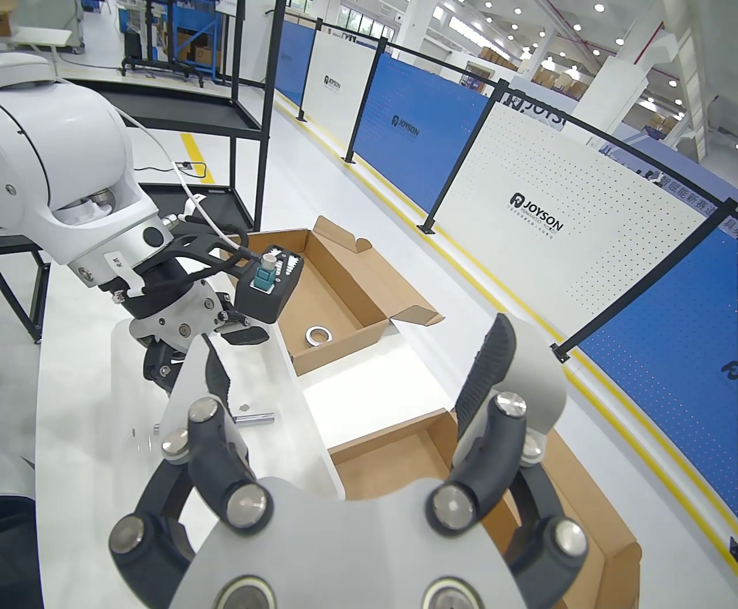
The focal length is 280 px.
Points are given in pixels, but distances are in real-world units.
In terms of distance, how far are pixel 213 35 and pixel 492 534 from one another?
465.4 centimetres

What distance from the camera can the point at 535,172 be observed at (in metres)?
1.585

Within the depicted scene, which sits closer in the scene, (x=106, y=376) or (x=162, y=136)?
(x=106, y=376)

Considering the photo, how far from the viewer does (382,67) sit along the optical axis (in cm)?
223.2

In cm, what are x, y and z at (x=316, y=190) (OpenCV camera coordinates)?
(-34.8, -87.9, 210.4)

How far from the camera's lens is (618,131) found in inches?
90.67

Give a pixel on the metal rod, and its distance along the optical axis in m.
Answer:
(257, 416), 0.394 m

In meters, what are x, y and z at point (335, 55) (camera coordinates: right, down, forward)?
(-0.274, -2.566, 2.697)

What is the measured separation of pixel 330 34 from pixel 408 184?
6.694 ft

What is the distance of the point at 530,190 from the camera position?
162.6 cm

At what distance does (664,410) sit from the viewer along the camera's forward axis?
1303 mm

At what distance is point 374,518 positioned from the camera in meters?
0.057

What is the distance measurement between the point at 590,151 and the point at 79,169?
1.975 metres

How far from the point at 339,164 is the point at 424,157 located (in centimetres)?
89.4

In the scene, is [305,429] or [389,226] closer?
[305,429]

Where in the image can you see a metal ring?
(317,334)

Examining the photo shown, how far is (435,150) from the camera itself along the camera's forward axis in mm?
2019

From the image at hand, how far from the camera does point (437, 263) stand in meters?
1.916
